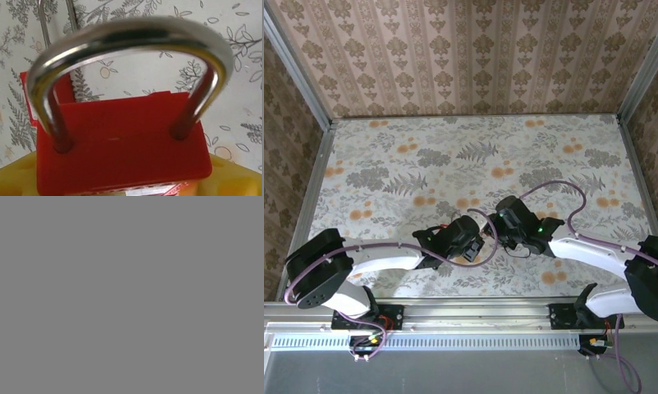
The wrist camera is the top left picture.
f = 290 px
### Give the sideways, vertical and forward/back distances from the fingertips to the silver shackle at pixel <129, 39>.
0.0 centimeters to the right, 5.6 centimeters up, 3.1 centimeters back

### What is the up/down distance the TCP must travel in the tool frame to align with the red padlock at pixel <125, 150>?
2.4 centimeters up

